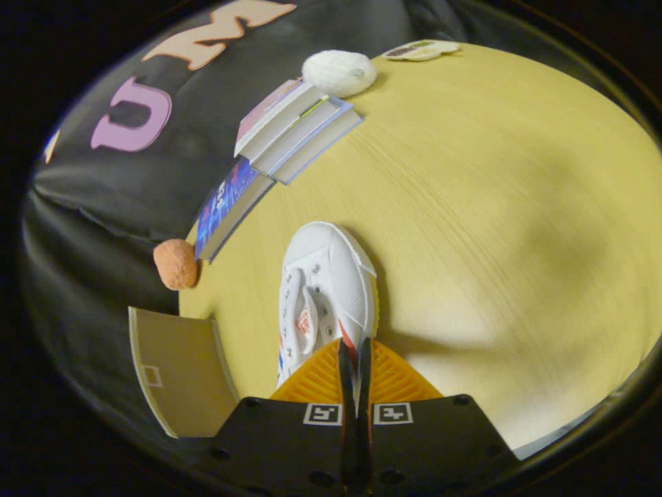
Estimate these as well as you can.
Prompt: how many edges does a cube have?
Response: A cube has 12 edges.

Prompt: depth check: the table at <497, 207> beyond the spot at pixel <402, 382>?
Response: yes

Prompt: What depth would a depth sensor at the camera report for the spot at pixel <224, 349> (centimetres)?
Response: 34.0 cm

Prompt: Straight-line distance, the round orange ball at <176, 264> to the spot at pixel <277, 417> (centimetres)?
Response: 53.5 cm

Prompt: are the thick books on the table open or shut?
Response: shut

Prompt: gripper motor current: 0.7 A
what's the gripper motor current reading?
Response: 0.7 A

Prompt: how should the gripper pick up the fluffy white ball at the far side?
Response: close gently, it looks soft

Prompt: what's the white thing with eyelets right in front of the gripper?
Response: a sneaker

